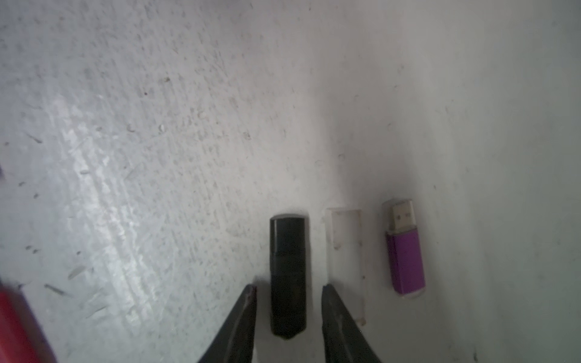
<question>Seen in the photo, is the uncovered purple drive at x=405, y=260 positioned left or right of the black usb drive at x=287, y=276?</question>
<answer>Right.</answer>
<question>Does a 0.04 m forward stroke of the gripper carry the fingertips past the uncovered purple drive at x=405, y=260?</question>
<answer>Yes.</answer>
